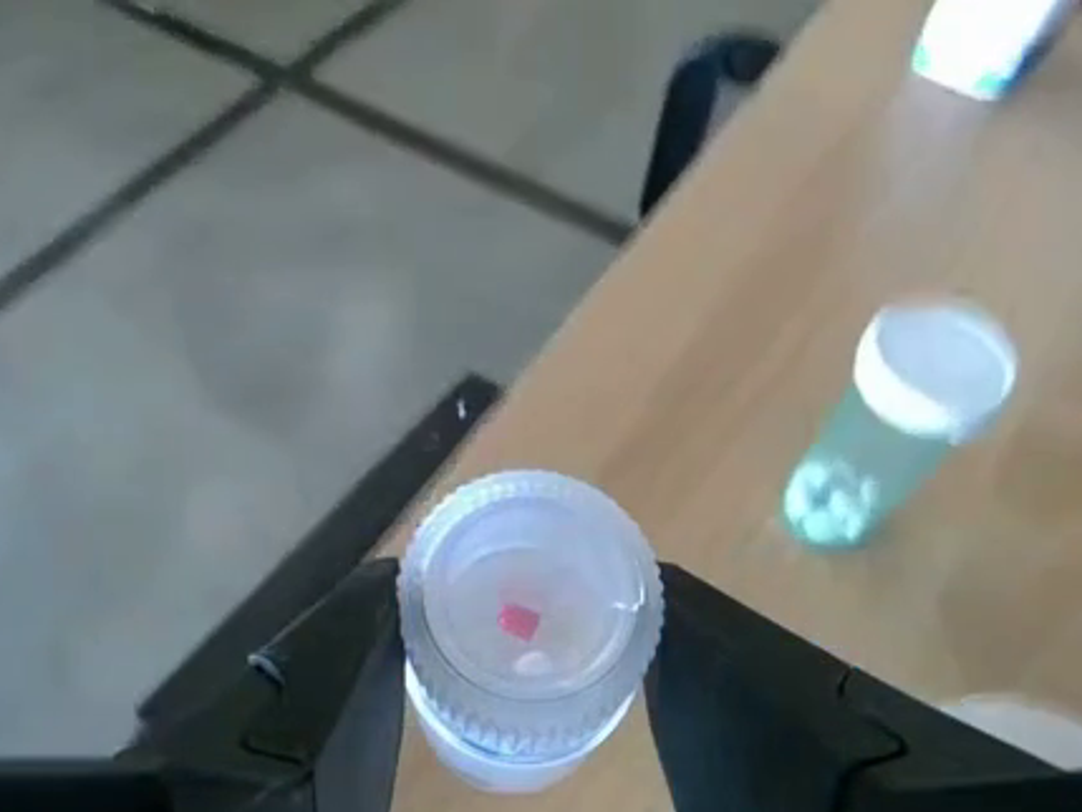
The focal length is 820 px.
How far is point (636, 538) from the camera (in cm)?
10.0
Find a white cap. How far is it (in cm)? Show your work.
Pixel: (936, 356)
Edge pixels: (867, 327), (999, 406)
Apparent span = √((999 - 867)² + (406 - 327)²) = 154 px
True span ≈ 2.6 cm
Depth = focal length · true span / apparent span = 820 · 2.6 / 154 = 13.8 cm
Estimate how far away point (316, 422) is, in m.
1.42
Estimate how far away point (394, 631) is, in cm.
8.7
